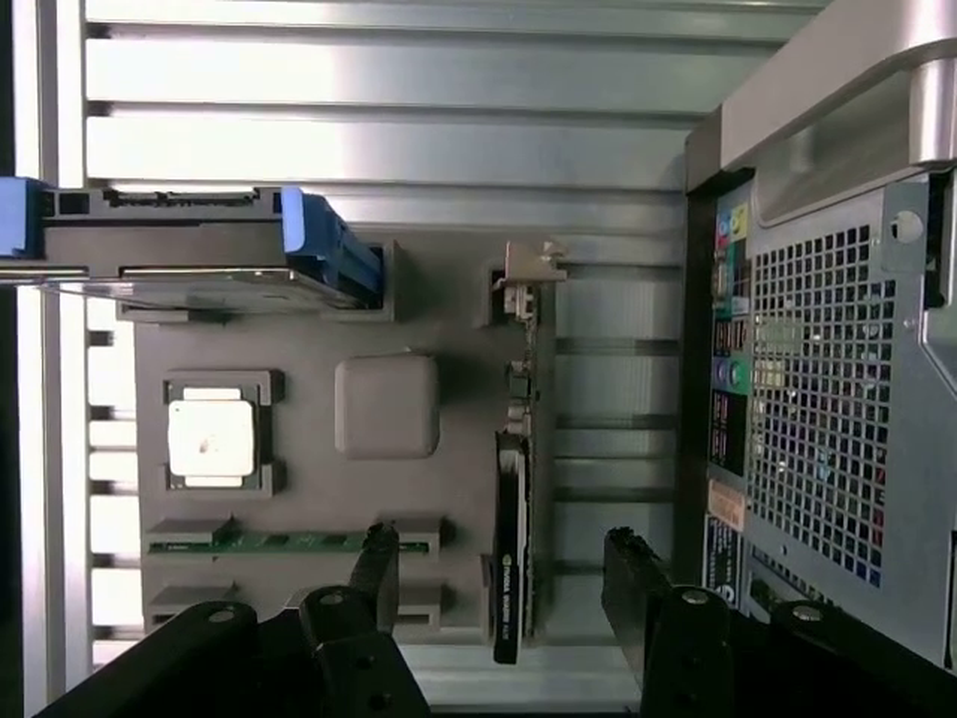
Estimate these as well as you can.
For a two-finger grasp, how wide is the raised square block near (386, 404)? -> Maybe 0.029 metres.
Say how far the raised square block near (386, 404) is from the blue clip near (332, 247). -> That's roughly 0.046 metres.
